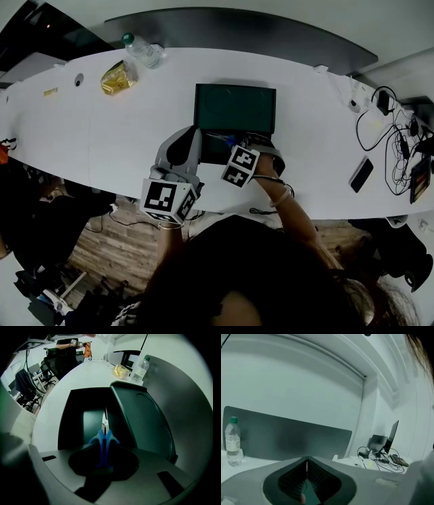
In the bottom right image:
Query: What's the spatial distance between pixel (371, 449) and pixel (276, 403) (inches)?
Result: 45 in.
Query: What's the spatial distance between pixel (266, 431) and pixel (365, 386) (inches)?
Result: 50 in.
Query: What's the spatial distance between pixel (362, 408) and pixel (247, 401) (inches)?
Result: 51 in.
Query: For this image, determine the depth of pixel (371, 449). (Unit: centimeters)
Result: 91 cm.
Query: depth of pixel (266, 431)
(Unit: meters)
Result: 0.28 m.
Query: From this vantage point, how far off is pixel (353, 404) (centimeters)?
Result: 100 cm.
